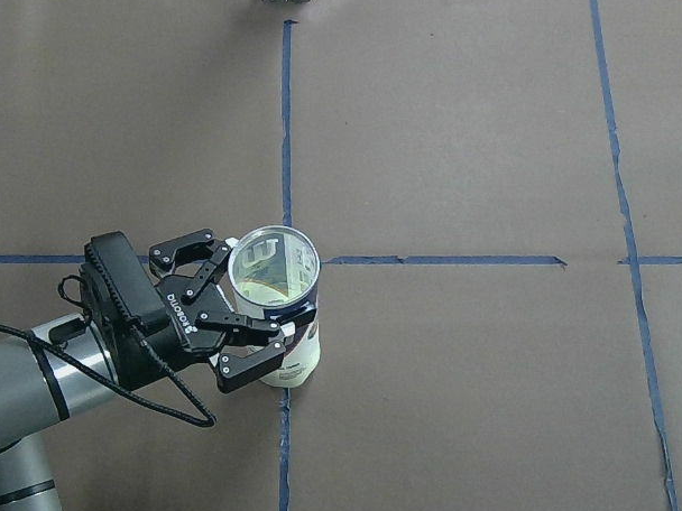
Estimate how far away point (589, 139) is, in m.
0.963
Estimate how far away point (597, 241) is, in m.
0.907
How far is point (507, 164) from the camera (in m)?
0.944
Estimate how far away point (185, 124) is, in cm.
96.2
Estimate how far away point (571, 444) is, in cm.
82.3
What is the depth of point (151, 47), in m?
1.004
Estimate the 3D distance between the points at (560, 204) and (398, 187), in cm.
19.2
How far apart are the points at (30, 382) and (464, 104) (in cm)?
66.0
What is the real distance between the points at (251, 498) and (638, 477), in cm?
40.2
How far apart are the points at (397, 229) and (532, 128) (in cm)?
22.8
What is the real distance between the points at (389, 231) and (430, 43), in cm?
28.9
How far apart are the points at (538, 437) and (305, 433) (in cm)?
24.6
